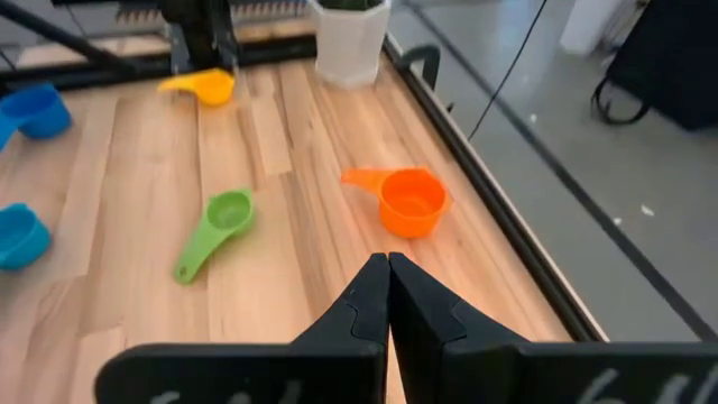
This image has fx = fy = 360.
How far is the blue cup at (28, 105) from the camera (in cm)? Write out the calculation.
Physical span ≈ 8.6 cm
Edge pixels: (24, 88), (36, 138)
Span in pixels = √((36 − 24)² + (138 − 88)²) = 51 px
Distance = focal length × physical span ÷ span in pixels = 360 × 8.6 ÷ 51 = 60.7 cm
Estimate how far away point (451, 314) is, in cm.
6.7
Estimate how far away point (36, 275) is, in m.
0.434
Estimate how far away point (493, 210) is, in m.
0.513
